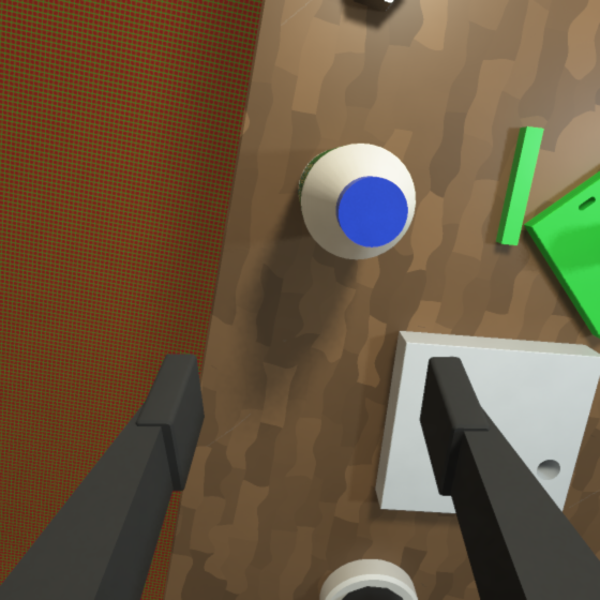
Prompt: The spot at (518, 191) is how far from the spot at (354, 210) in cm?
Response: 20 cm

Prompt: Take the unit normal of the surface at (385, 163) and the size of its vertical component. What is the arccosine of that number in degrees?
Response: 61°

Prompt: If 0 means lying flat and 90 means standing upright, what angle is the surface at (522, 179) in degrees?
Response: 1°

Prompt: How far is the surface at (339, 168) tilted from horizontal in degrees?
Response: 61°

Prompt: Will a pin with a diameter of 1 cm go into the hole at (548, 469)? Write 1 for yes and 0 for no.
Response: 1

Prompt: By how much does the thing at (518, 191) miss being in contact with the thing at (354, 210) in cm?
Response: 9 cm

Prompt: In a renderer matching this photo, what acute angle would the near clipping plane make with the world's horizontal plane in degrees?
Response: 16°

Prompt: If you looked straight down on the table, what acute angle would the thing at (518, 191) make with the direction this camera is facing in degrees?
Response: 10°

